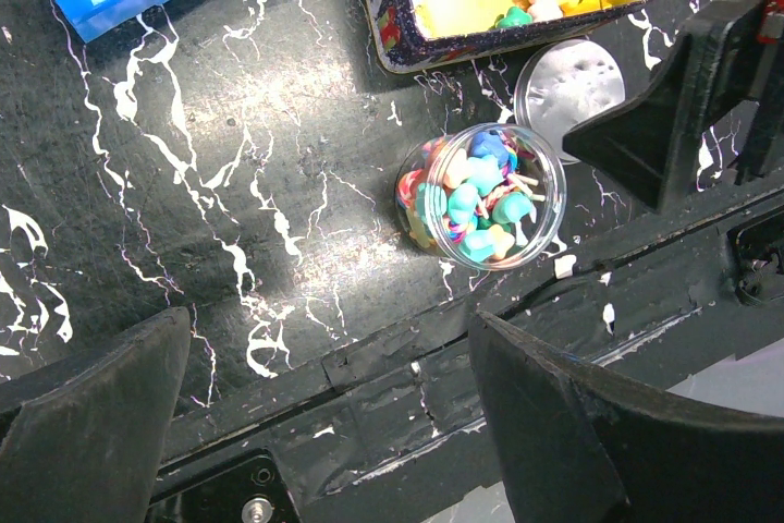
Prompt: Lateral shift needed to align the end effector with the round silver lid? Answer in centimeters.
Response: 16.4 cm to the right

Prompt: Relative to the gripper, how far over to the left or right is the jar at 430,191? Answer in centimeters.
Response: 5.5 cm to the right

Prompt: From the tips of the fingers, how far forward along the approach axis is the round silver lid? Answer in centimeters.
Response: about 22.0 cm

